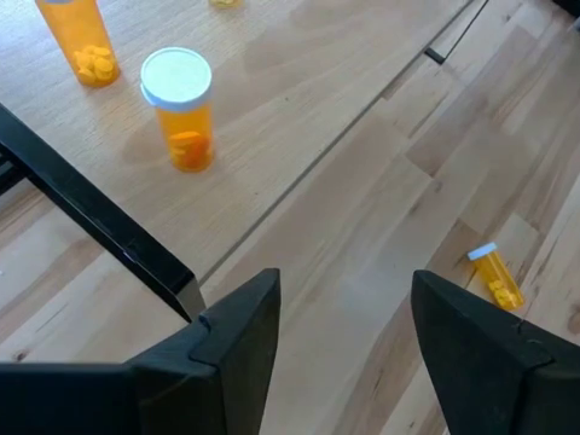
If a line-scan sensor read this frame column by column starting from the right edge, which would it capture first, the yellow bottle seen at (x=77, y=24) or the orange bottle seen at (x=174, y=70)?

the orange bottle

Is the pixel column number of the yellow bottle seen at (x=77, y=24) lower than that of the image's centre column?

yes

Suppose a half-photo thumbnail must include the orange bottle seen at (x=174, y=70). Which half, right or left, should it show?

left

